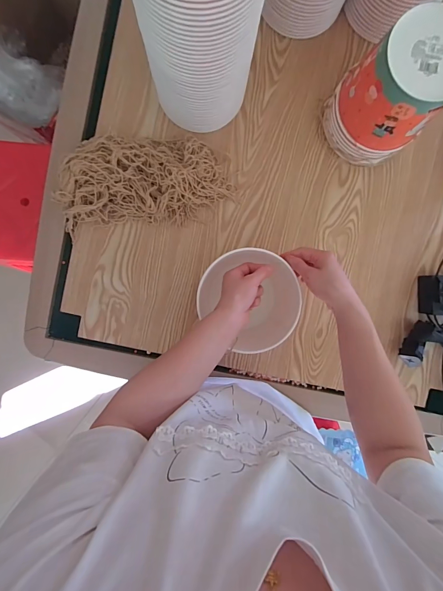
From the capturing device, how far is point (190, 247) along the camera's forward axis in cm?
62.5

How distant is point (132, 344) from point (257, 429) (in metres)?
0.341

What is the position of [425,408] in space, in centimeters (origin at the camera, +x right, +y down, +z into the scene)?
(42.0, 23.4, 66.0)

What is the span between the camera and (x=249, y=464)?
31.3 centimetres

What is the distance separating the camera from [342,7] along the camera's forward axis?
0.602 m

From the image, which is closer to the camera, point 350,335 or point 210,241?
point 350,335

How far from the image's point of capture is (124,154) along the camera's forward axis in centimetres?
54.3

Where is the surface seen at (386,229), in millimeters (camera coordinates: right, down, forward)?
(331, -132, 641)

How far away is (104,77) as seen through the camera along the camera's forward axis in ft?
1.982

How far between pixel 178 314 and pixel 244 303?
0.683 ft

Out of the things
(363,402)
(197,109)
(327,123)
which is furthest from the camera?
(327,123)

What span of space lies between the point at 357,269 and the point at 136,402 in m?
0.488

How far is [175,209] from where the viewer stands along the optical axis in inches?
23.74

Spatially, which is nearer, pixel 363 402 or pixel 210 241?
pixel 363 402

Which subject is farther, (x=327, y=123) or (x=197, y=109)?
(x=327, y=123)

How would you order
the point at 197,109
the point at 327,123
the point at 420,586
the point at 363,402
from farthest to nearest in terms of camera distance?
the point at 327,123
the point at 197,109
the point at 363,402
the point at 420,586

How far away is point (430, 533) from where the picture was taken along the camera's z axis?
27.6 cm

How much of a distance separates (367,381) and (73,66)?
0.765 metres

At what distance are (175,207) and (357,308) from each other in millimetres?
366

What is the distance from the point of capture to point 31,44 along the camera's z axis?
0.901 metres

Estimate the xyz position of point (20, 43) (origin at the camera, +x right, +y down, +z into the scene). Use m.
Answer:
(-0.535, -0.672, 0.854)

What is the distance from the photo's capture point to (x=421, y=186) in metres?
0.635

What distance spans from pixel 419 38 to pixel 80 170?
0.545 metres
